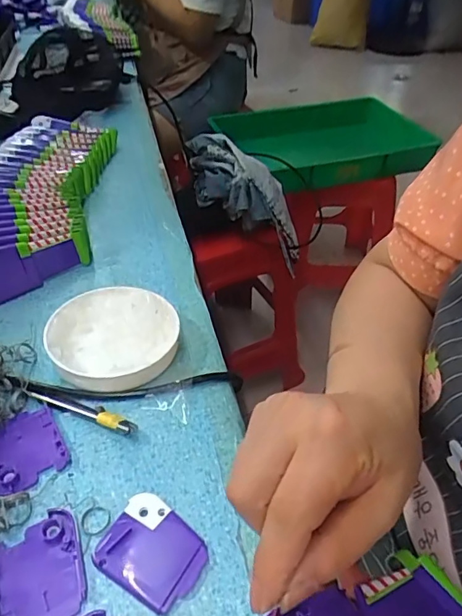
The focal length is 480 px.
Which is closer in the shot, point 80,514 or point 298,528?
point 298,528

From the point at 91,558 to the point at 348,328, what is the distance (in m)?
0.224

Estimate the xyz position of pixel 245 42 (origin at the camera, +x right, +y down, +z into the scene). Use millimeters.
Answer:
(42, -767, 1395)

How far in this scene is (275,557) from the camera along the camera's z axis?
0.631 ft

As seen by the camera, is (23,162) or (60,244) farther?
(23,162)

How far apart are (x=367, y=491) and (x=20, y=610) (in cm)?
20.5

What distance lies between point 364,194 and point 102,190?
0.885 m

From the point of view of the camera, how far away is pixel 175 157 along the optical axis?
162.1cm

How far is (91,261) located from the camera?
0.502m

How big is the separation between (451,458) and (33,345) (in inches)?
12.77

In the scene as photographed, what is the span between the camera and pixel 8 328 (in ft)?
1.399

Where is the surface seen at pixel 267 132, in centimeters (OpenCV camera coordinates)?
(10.1, -49.1, 135.1)

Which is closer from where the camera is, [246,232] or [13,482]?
[13,482]

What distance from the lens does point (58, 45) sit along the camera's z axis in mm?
751

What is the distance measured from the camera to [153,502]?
314mm

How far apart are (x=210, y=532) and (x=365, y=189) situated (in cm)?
116.7

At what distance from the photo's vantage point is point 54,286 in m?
0.468

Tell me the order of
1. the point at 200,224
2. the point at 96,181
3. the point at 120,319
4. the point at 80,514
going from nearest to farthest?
the point at 80,514
the point at 120,319
the point at 96,181
the point at 200,224

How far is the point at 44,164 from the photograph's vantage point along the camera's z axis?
0.577 metres

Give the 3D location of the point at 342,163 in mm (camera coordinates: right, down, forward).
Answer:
(275, -358, 1194)

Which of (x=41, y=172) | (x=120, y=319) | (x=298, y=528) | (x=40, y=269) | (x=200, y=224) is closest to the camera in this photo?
(x=298, y=528)

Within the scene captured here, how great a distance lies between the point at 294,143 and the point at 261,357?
62.9 cm

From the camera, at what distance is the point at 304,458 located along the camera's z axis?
20.1cm
